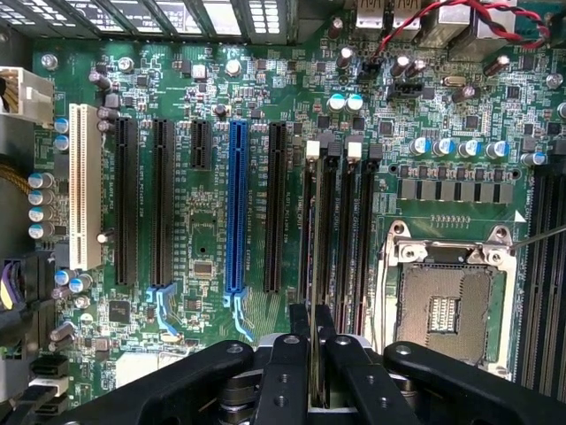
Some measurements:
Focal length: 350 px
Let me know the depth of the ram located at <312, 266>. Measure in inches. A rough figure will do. 7 inches from the camera.
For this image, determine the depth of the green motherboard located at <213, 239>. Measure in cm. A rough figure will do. 19 centimeters from the camera.
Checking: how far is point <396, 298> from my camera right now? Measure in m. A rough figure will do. Around 0.19 meters.
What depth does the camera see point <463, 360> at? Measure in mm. I'd estimate 193 millimeters.
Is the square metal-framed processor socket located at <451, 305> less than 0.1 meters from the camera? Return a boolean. false
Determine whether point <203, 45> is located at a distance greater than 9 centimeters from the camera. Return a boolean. true
